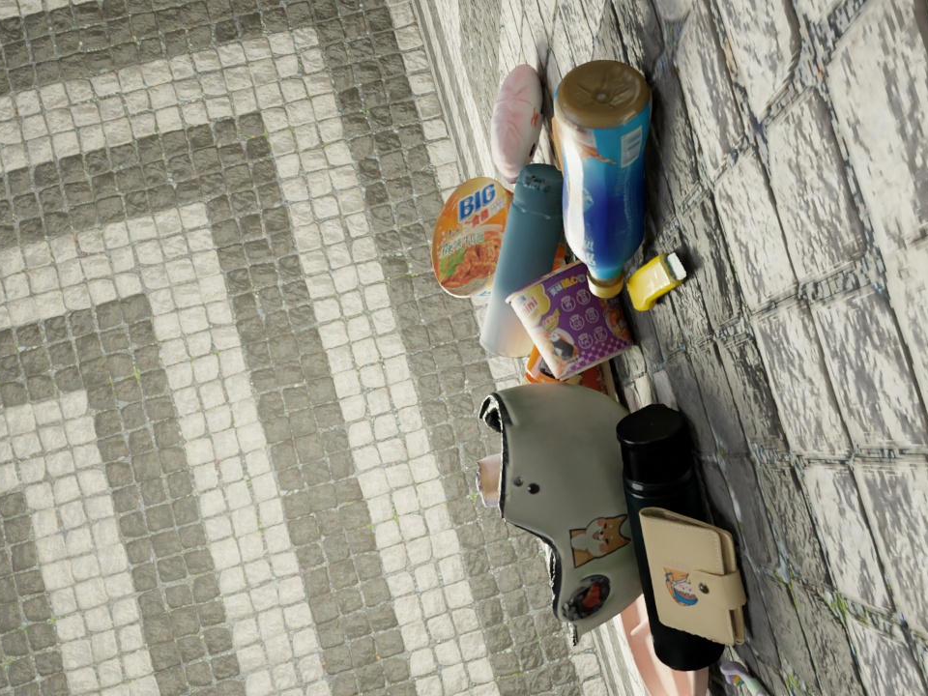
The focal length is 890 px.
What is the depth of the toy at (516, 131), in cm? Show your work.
Edges: (521, 64), (510, 184)
Actual span across the view ≈ 13.6 cm
Apparent span = √((521 - 510)² + (184 - 64)²) = 121 px
Distance = focal length × actual span / apparent span = 890 × 13.6 / 121 = 100.0 cm
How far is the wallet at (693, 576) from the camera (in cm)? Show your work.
Edges: (640, 510), (742, 643)
Actual span across the view ≈ 13.7 cm
Apparent span = √((742 - 640)² + (643 - 510)²) = 168 px
Distance = focal length × actual span / apparent span = 890 × 13.7 / 168 = 72.6 cm
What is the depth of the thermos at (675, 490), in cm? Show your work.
Edges: (646, 406), (697, 670)
Actual span across the view ≈ 24.2 cm
Apparent span = √((697 - 646)² + (670 - 406)²) = 269 px
Distance = focal length × actual span / apparent span = 890 × 24.2 / 269 = 80.1 cm
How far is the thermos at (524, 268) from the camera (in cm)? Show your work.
Edges: (548, 164), (504, 357)
Actual span across the view ≈ 22.4 cm
Apparent span = √((548 - 504)² + (357 - 164)²) = 198 px
Distance = focal length × actual span / apparent span = 890 × 22.4 / 198 = 100.7 cm
